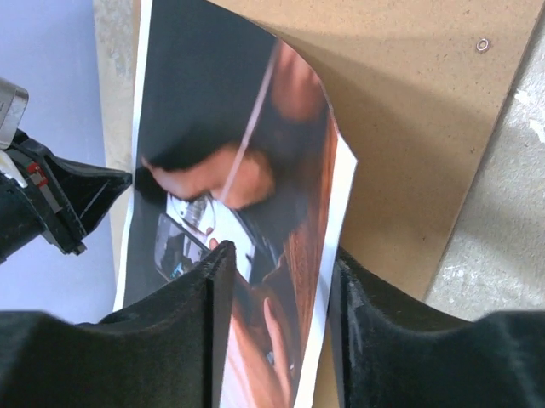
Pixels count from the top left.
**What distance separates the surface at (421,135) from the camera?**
156 millimetres from the camera.

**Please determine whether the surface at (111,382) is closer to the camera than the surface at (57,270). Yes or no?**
Yes.

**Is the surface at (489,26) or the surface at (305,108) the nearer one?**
That would be the surface at (489,26).

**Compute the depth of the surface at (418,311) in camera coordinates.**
The depth is 77 millimetres.

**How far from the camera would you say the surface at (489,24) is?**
Roughly 131 millimetres from the viewpoint.

